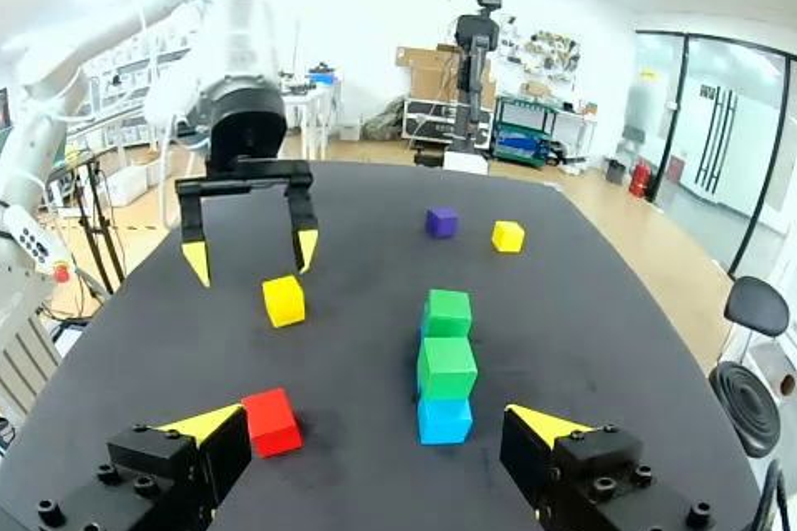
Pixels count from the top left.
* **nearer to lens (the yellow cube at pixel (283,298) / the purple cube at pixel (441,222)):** yellow cube
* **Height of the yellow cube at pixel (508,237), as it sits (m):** 0.029
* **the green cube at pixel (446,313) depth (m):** 0.243
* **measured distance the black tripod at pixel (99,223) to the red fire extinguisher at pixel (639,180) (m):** 4.972
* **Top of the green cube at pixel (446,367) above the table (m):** 0.059
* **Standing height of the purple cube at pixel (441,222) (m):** 0.030
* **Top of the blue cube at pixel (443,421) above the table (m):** 0.030
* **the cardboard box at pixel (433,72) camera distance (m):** 3.280
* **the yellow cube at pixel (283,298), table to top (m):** 0.032
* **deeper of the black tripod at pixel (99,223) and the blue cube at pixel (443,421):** black tripod
